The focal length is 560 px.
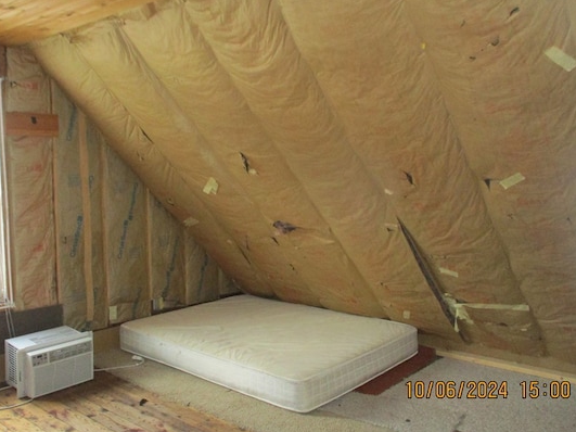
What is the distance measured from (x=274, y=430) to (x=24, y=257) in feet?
6.65

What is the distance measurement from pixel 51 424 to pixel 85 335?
2.25ft

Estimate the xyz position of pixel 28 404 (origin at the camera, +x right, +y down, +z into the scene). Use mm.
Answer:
(-1507, 1094, 3205)

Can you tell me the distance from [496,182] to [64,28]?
2.43 meters

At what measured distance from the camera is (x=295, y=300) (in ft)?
14.9

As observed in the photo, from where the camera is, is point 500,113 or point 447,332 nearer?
point 500,113

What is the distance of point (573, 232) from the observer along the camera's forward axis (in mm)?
2573

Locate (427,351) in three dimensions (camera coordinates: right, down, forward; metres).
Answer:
(0.95, 0.92, 3.83)

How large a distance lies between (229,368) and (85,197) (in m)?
1.63

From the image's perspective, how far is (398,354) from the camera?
143 inches

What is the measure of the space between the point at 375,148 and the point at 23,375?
245 centimetres

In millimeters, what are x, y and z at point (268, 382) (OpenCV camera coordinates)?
(-110, 927, 3116)

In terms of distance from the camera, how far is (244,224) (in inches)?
154

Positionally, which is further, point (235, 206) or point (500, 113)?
point (235, 206)

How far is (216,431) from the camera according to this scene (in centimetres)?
284

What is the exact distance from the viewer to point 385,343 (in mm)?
3519

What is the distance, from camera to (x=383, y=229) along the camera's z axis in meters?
3.21

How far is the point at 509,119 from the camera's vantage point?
2.25 meters

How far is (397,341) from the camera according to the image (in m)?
3.61

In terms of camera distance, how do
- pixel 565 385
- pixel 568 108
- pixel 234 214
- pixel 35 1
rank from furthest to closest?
pixel 234 214
pixel 565 385
pixel 35 1
pixel 568 108

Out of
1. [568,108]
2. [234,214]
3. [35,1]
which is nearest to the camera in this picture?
[568,108]

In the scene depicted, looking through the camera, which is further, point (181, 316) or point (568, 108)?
point (181, 316)

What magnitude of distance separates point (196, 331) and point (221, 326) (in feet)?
0.65
